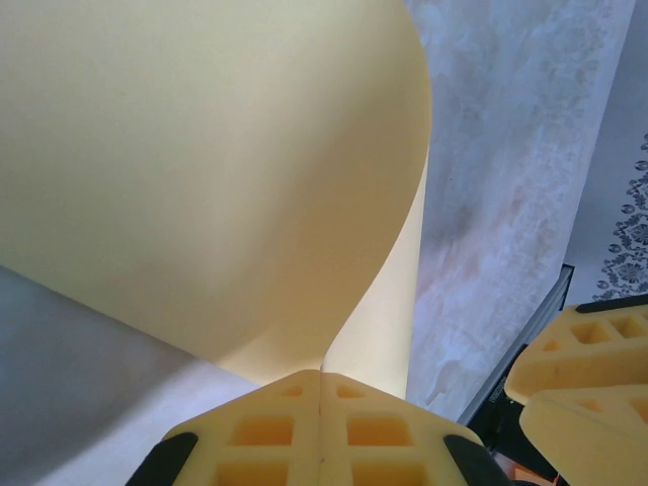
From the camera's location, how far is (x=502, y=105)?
204 mm

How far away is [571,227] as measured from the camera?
0.48 meters

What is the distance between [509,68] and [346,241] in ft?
0.52

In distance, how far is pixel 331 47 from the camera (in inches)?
3.55

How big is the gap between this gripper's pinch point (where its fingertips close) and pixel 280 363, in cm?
1.2

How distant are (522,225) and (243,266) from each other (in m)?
0.28

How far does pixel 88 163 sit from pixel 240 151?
0.03 m

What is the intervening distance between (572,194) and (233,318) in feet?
1.50

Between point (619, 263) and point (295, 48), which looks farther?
point (619, 263)

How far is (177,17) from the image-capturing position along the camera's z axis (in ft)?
0.22

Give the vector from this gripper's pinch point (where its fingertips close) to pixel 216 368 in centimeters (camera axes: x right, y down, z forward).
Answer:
(-2.8, -0.2, 1.2)

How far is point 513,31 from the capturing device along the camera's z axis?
189mm

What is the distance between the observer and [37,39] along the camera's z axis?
0.06m

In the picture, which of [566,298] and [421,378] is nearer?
[421,378]

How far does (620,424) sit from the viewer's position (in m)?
0.09

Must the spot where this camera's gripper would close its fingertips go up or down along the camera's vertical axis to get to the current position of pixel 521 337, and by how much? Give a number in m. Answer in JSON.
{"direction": "down", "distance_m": 0.067}

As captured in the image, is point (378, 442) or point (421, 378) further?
point (421, 378)

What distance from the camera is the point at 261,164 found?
0.278 feet

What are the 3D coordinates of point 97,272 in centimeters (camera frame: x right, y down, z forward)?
(-3.8, 0.5, 6.8)

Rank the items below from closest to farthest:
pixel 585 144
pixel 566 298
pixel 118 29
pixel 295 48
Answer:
1. pixel 118 29
2. pixel 295 48
3. pixel 585 144
4. pixel 566 298

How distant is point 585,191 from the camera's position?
0.56 m

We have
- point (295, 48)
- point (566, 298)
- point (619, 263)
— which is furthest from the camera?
point (566, 298)

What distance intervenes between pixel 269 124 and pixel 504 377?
1.311 ft

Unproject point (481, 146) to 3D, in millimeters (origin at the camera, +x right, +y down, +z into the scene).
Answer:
(82, -50, 198)

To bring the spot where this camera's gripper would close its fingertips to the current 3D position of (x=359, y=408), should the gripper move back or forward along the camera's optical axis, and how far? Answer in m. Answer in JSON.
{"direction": "back", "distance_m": 0.022}

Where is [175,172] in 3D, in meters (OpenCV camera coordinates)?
(-0.026, -0.013, 0.072)

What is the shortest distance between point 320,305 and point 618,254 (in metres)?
0.64
